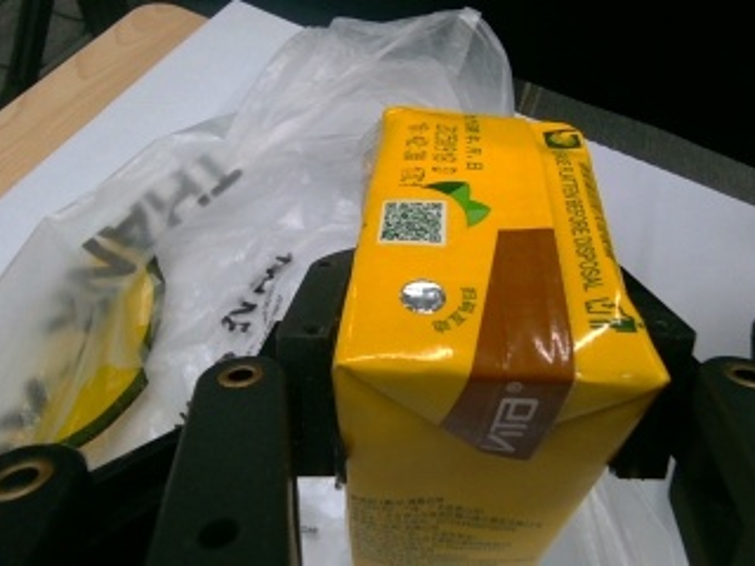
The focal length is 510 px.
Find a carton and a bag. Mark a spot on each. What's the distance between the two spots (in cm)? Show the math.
Carton: pixel (475, 343), depth: about 6.9 cm
Bag: pixel (147, 270), depth: about 24.3 cm
Difference in the image plane: about 13.4 cm
Depth difference = 24.3 - 6.9 = 17.4 cm
Total distance = sqrt(difference in the image plane^2 + depth difference^2) = sqrt(13.4^2 + 17.4^2) = 22.0 cm
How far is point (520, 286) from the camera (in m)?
0.077
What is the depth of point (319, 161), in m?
0.286
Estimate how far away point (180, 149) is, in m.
0.243
